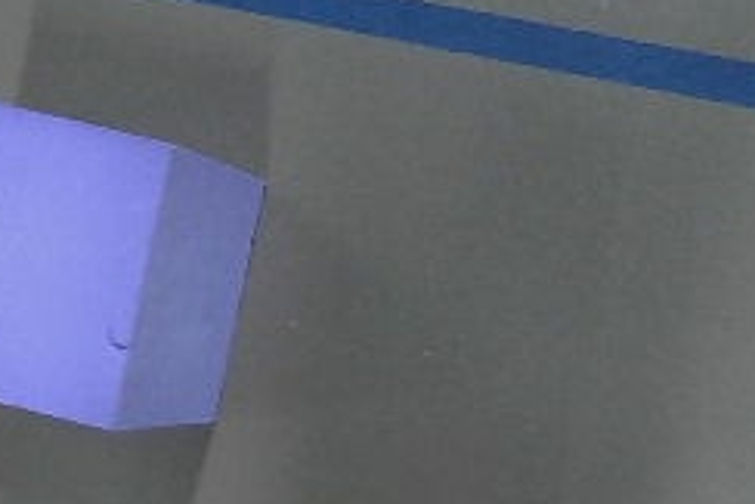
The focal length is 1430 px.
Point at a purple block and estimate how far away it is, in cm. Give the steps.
Location: (54, 261)
Opposite edges: (23, 406), (87, 126)
Span in pixels = √((87 − 23)² + (406 − 126)²) = 287 px
Physical span ≈ 5.9 cm
Depth = focal length × physical span / span in pixels = 1430 × 5.9 / 287 = 29.4 cm
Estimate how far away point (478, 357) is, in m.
0.341
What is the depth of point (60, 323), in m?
0.292
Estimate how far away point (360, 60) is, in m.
0.342
